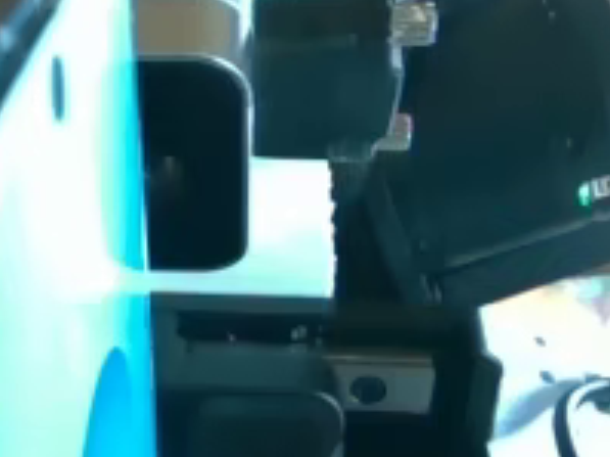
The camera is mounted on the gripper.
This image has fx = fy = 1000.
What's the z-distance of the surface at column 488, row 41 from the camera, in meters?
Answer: 0.22 meters
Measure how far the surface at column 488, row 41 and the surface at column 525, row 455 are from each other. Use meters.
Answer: 0.14 meters
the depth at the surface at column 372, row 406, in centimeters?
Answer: 16 centimeters
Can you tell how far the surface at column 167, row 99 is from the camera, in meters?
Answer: 0.11 meters
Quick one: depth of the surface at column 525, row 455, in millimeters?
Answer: 311 millimeters
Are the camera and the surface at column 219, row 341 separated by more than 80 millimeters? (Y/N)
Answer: Y
